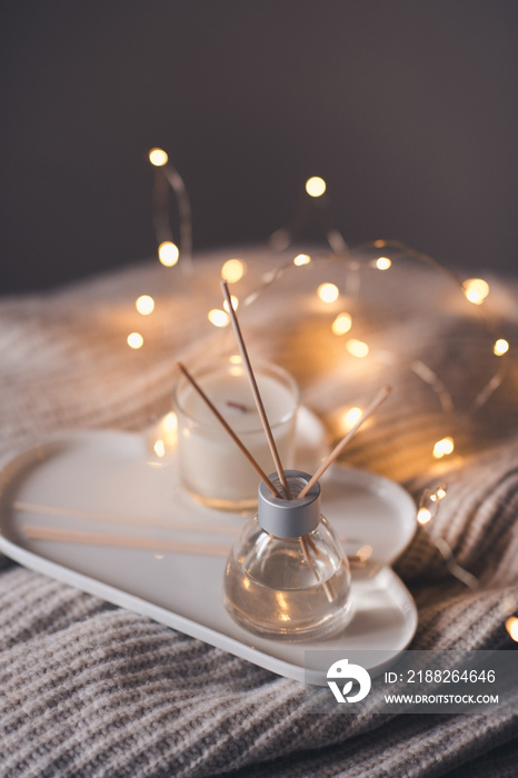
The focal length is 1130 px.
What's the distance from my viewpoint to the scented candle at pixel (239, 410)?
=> Somewhere near 63.7 cm.
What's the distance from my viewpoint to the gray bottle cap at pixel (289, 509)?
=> Somewhere near 53.8 cm.
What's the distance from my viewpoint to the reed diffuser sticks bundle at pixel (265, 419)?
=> Somewhere near 54.9 cm.
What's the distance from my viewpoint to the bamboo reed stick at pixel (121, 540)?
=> Somewhere near 63.3 cm.
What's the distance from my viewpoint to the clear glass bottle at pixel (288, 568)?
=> Somewhere near 56.7 cm.
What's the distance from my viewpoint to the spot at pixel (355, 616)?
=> Somewhere near 59.3 cm.
